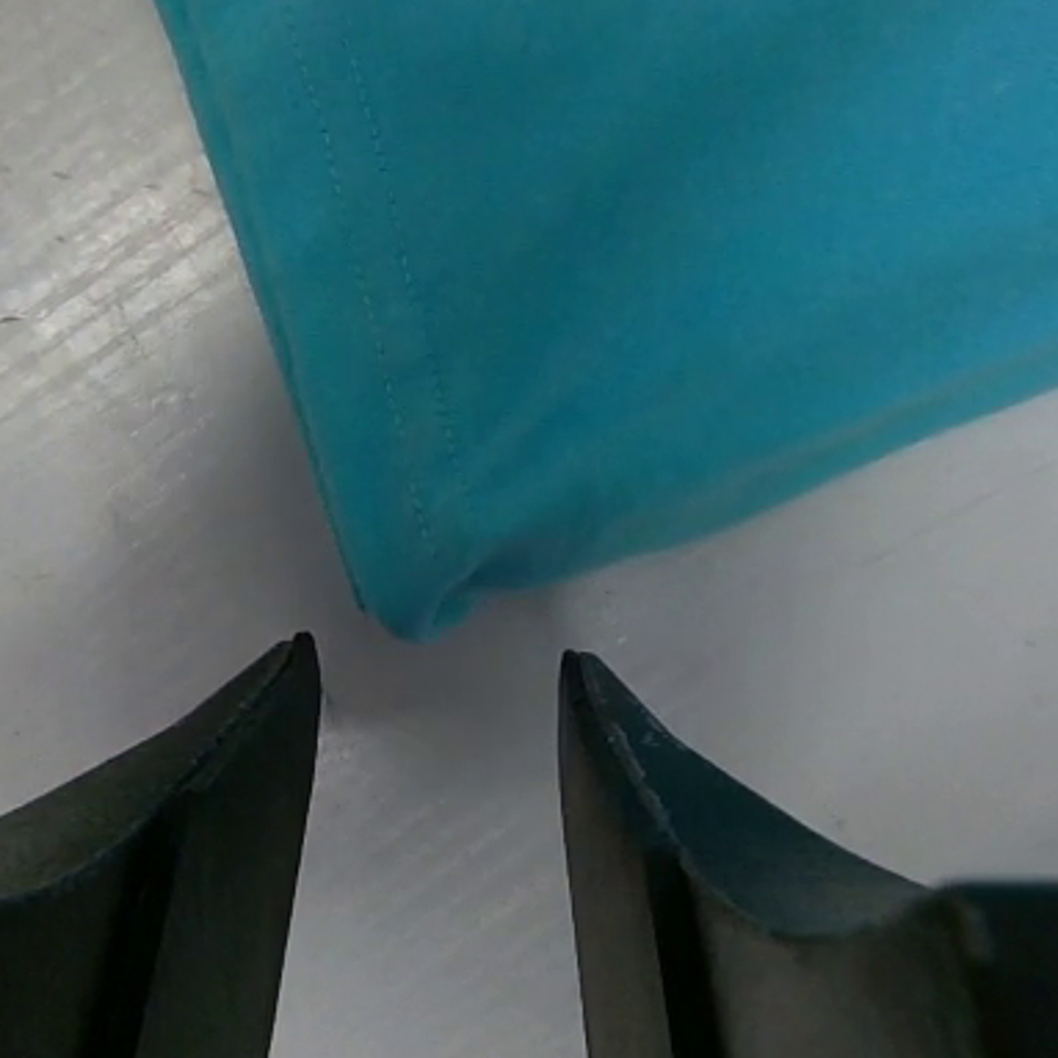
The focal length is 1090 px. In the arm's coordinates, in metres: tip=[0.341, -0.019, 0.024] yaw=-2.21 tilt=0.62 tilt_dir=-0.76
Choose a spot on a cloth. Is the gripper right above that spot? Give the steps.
Cloth: pixel (658, 194)
Going straight down, the gripper lands at: (432, 640)
Gap right in the image: about 0.030 m
Gap up in the image: about 0.063 m
Image right, in the arm's axes = (cos(yaw), sin(yaw)) = (cos(-2.21), sin(-2.21)) = (-0.597, -0.803)
Image up, in the arm's axes = (-sin(yaw), cos(yaw)) = (0.803, -0.597)
Move = gap right * image right + gap up * image up = 0.030 * (-0.597, -0.803) + 0.063 * (0.803, -0.597) = (0.033, -0.062) m
New position = tip + move = (0.341, -0.019) + (0.033, -0.062) = (0.374, -0.081) m
Length of the move = sqrt(0.033^2 + (-0.062)^2) = 0.070 m
Lined up (within 0.02 m)? 0.070 >= 0.02, so no
